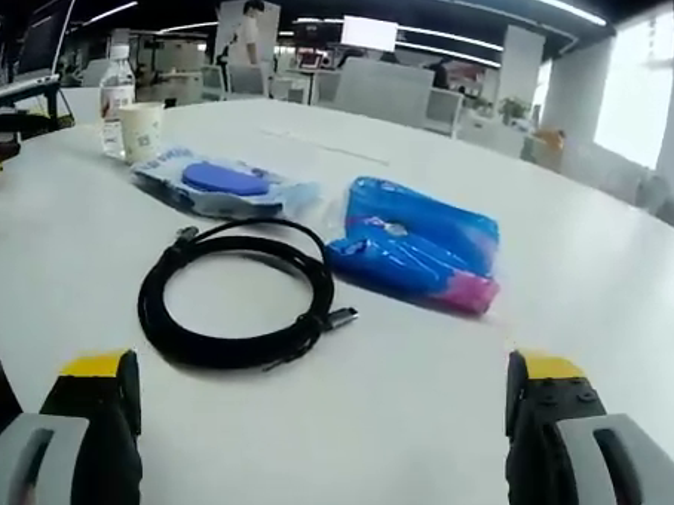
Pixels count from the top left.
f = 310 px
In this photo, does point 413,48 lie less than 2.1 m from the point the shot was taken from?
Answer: No.
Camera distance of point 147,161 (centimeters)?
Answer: 33 cm.
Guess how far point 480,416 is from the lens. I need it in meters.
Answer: 0.15 m.
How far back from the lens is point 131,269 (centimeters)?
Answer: 20 cm.
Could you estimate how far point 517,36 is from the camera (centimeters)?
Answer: 401 cm.
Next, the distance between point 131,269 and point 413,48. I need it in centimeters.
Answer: 572 cm.
